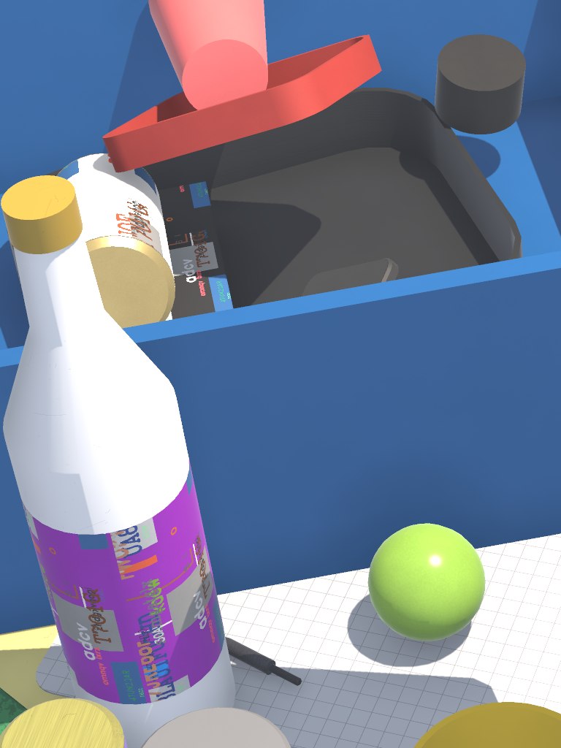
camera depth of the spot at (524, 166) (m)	1.360
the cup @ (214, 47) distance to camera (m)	1.221
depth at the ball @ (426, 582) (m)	1.035
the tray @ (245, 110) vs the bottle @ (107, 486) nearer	bottle
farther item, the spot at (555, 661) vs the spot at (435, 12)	spot at (435, 12)
